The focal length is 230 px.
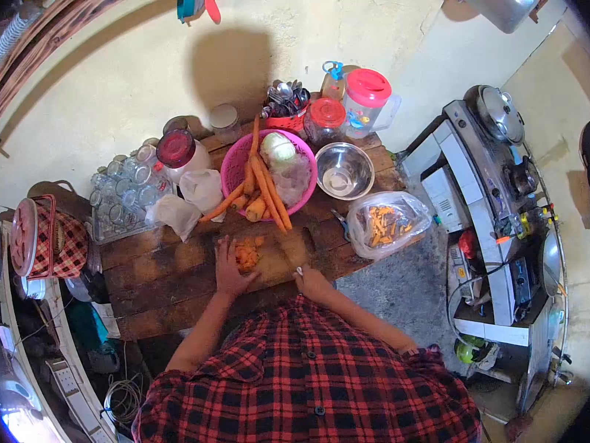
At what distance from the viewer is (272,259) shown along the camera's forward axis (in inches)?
24.06

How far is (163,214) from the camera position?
491 mm

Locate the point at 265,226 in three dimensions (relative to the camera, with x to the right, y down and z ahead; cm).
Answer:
(-8.5, 1.3, 64.8)

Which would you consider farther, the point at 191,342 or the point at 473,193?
the point at 473,193

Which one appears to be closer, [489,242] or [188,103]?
[188,103]

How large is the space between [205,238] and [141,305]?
1.077ft

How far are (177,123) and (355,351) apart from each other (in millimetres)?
709

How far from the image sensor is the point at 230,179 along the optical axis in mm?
608

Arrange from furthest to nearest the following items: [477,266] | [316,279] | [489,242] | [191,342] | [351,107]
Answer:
[477,266]
[489,242]
[351,107]
[316,279]
[191,342]

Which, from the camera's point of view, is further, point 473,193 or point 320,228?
point 473,193

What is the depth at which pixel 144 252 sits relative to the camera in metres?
0.618

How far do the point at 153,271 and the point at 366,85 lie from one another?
82.8cm

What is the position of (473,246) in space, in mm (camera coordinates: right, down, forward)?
(1326, 197, 1292)

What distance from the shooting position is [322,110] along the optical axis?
59.4 cm

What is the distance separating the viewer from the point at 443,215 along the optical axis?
151.1 centimetres

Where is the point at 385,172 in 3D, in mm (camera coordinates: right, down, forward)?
(304, -163, 710)

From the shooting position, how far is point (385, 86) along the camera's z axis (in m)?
0.524

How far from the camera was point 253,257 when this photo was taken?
0.598 m

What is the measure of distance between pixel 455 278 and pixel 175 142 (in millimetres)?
1976

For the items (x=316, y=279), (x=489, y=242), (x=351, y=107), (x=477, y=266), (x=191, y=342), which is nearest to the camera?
(x=191, y=342)

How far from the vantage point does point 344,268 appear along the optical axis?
2.068 ft

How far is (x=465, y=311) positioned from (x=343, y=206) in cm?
157.8

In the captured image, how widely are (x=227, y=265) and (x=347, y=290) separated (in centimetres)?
100.2
